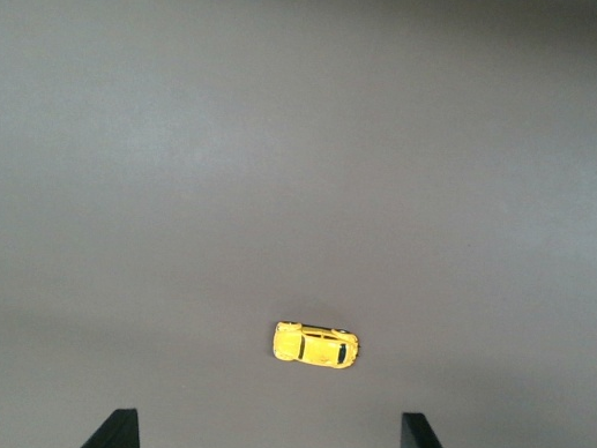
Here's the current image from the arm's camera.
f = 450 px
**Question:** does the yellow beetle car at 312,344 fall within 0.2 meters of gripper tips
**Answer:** No.

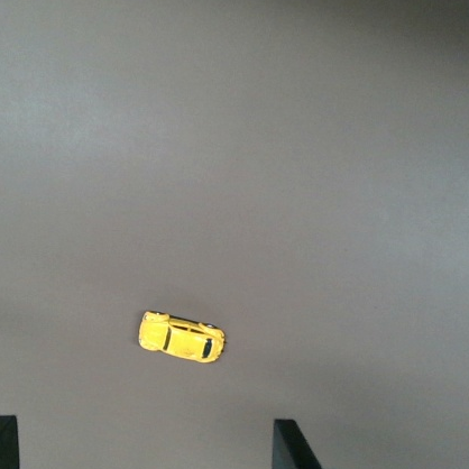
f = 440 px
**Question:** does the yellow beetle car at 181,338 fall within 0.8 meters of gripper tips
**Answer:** Yes.

